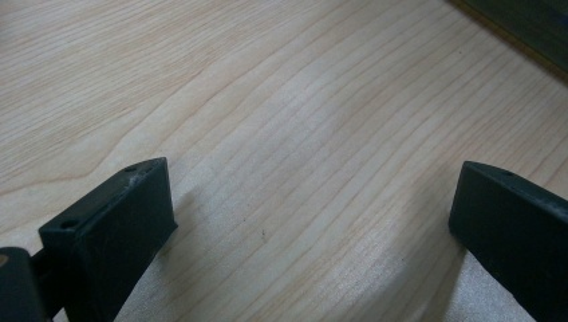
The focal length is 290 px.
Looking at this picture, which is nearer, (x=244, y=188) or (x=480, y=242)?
(x=480, y=242)

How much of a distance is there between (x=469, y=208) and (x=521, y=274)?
1.9 centimetres

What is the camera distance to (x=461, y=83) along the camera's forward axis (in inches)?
4.78

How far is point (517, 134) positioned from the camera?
0.111m

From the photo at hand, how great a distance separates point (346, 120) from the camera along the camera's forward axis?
0.114 meters

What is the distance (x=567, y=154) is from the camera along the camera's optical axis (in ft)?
0.353

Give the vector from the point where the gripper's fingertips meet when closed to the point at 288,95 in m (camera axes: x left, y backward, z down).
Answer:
(0.008, -0.005, -0.034)

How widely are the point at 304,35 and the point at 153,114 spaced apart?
75 millimetres

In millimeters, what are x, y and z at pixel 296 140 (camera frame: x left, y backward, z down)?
(-5, -110, -8)

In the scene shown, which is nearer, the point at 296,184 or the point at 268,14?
the point at 296,184

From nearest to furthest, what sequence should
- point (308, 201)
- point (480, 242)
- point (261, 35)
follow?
point (480, 242) < point (308, 201) < point (261, 35)

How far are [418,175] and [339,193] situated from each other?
0.098ft

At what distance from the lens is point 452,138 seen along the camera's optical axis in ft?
0.362

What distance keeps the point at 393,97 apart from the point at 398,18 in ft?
0.157

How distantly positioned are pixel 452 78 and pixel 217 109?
0.324 ft

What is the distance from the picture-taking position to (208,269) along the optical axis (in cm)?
9.0

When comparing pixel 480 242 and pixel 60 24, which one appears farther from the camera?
pixel 60 24

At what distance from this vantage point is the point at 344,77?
4.82 inches

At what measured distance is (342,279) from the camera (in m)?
0.089

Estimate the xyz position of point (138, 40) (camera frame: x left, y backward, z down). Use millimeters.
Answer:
(66, -131, -55)

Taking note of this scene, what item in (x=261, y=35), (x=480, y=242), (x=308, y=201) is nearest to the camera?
(x=480, y=242)

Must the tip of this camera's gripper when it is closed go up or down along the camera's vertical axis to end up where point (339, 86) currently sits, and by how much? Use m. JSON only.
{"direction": "up", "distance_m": 0.038}

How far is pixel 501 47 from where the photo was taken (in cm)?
13.0

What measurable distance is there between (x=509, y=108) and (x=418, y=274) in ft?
0.261

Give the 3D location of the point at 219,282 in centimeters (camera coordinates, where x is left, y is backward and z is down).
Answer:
(2.0, -8.9, 3.7)

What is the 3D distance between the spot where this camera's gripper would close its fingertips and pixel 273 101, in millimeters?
35

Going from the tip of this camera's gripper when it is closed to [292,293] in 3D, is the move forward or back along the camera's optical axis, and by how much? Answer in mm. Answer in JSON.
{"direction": "back", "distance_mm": 26}
